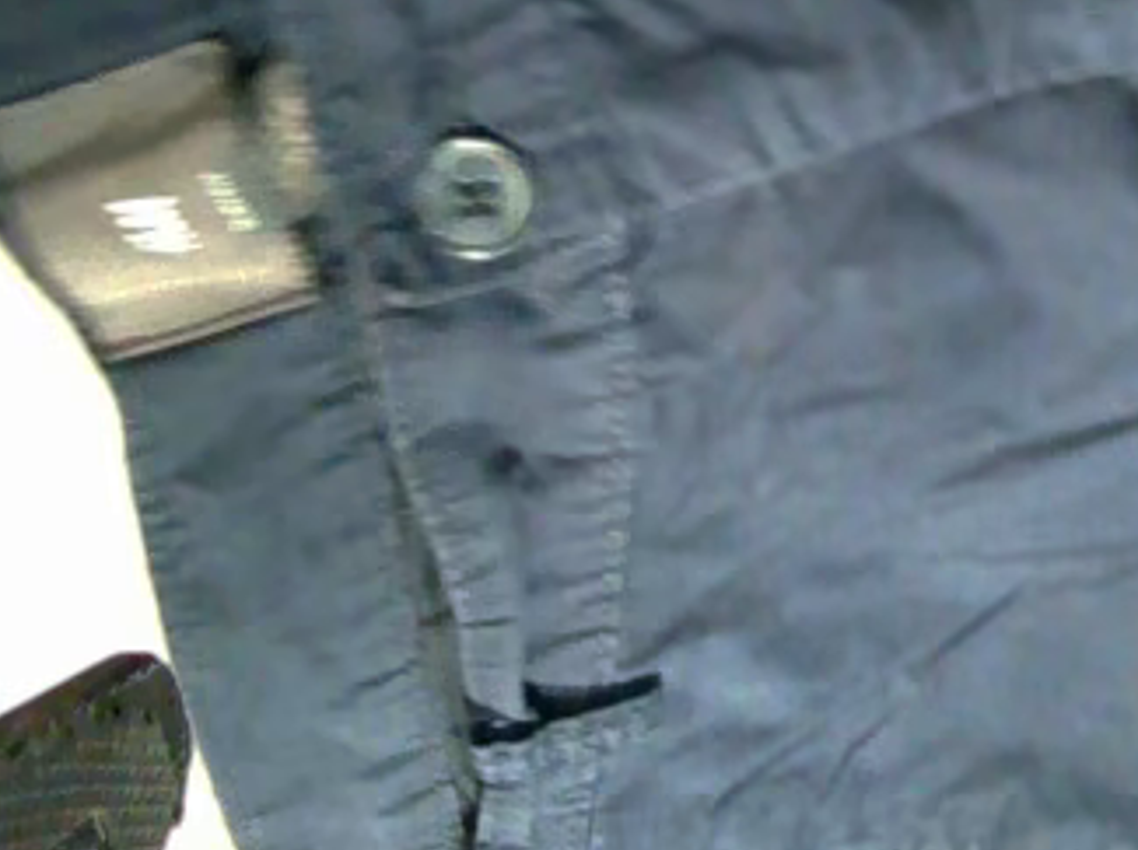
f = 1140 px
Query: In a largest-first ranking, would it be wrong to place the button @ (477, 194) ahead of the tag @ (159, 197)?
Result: yes
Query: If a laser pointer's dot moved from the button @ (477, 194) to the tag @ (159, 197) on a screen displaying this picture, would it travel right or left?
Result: left
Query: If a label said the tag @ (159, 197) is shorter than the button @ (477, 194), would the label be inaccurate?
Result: yes
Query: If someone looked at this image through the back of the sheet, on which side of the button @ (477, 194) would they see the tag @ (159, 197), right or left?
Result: right
